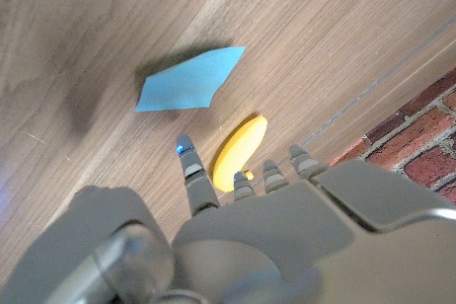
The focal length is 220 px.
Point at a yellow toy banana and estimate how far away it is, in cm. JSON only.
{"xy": [240, 149], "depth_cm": 29.6}
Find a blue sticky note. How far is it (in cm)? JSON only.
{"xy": [189, 80], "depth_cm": 19.4}
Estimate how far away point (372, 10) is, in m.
0.24
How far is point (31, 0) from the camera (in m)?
0.12
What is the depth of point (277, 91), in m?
0.27
